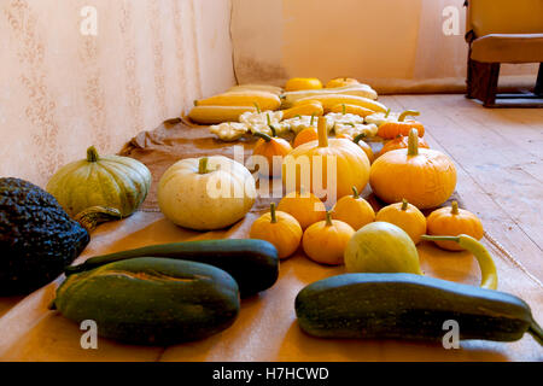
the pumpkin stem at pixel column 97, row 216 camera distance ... 120.9 cm.
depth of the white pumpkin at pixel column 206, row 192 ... 116.2 cm.
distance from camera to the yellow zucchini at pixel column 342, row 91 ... 247.2 cm.
